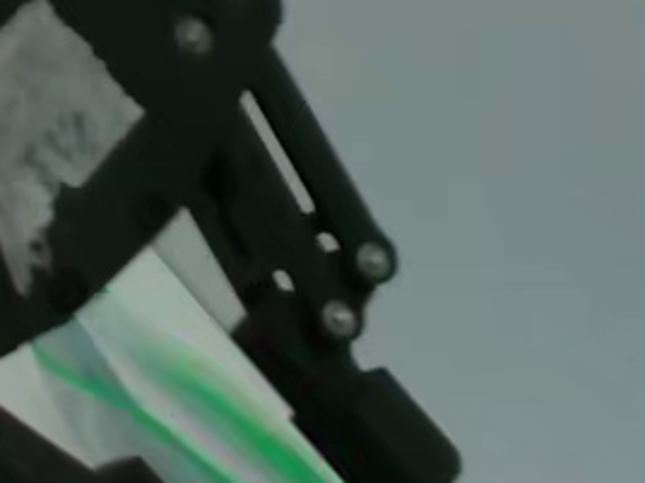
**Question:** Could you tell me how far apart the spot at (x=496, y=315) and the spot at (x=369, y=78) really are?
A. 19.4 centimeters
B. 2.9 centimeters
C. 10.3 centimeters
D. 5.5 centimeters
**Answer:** C

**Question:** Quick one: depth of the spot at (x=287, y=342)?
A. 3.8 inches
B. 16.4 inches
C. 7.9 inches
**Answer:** C

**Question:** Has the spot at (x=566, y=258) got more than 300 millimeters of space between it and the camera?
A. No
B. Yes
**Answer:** B

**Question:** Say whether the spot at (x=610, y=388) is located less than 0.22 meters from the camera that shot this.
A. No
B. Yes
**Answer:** A

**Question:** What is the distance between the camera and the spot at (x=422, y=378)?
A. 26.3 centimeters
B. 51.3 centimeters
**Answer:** B

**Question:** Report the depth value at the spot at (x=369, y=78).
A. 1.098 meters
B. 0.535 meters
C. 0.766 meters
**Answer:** B

